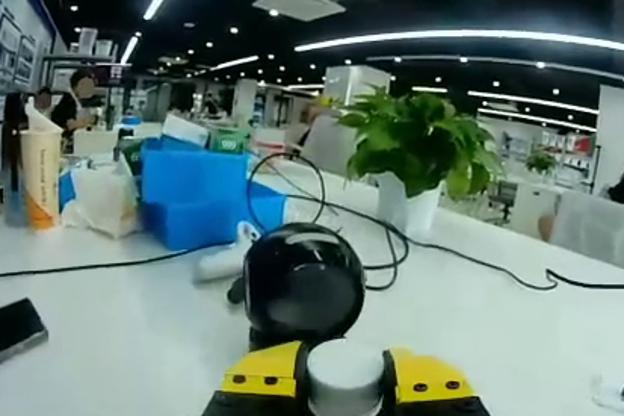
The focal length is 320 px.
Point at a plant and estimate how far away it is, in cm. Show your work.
Pixel: (417, 138)
Edge pixels: (413, 196), (425, 94)
Span in pixels = sqrt((425 - 413)^2 + (196 - 94)^2) = 103 px
Real span ≈ 20.7 cm
Depth = focal length * real span / span in pixels = 320 * 20.7 / 103 = 64.3 cm
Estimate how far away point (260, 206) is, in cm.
50.1
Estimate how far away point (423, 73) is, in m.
4.956
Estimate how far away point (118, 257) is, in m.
0.354
